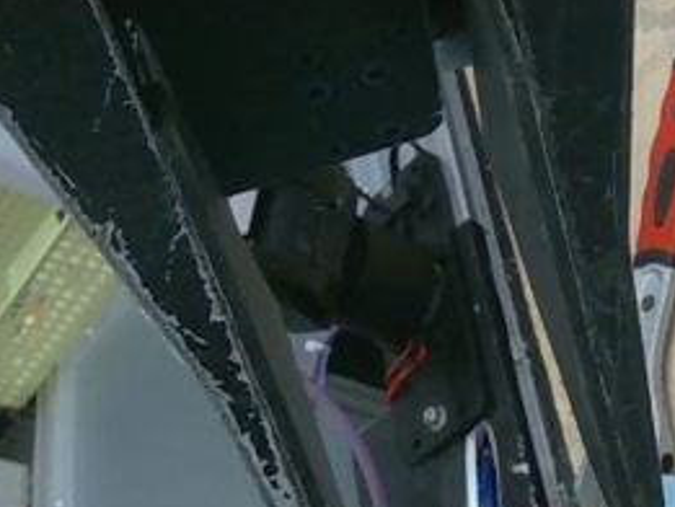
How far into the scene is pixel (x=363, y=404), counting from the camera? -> Its depth is about 67.6cm.
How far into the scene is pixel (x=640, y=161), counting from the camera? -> Its depth is about 56.5cm.
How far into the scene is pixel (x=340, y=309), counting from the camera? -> Its depth is about 61.9cm.
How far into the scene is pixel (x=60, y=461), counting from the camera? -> Its depth is about 105.8cm.
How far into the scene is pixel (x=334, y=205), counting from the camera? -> Its depth is about 59.6cm.
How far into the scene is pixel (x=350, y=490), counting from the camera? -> Its depth is about 67.0cm.
